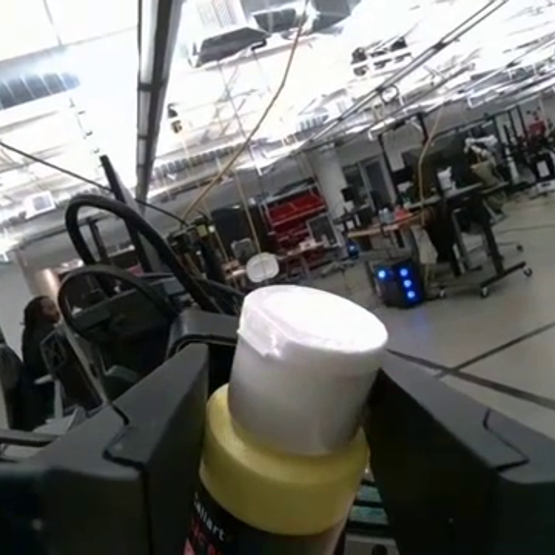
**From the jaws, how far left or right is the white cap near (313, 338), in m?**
The TCP must translate sideways to align with the white cap near (313, 338), by 0.003 metres to the right.

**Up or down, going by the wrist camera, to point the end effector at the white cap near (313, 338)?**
In the wrist camera image, pointing straight at the white cap near (313, 338) requires the gripper to move up.

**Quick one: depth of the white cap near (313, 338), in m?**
From the lens, the white cap near (313, 338) is about 0.085 metres away.

